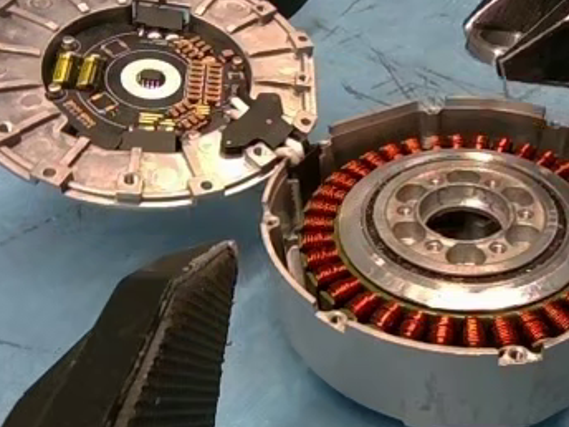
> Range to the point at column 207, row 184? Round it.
16 centimeters
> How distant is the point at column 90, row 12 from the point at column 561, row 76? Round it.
13 centimeters
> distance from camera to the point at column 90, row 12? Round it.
19 centimeters
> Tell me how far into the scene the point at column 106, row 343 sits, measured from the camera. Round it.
7 centimeters
